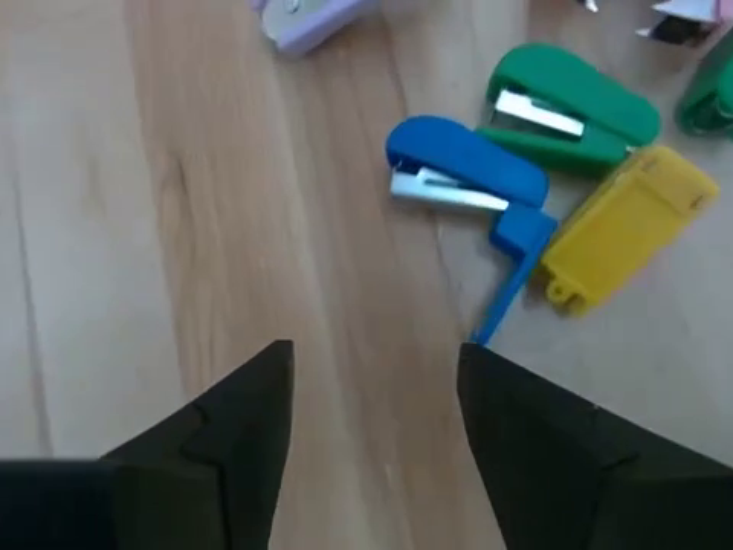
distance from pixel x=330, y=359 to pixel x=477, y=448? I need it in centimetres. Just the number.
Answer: 4.9
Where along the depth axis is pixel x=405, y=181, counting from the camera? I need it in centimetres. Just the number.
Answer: 12.2
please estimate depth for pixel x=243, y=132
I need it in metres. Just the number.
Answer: 0.141
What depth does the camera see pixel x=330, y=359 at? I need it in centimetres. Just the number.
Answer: 13.2
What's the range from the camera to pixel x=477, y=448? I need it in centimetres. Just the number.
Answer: 9.5
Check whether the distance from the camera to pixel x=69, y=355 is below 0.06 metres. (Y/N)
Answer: N.
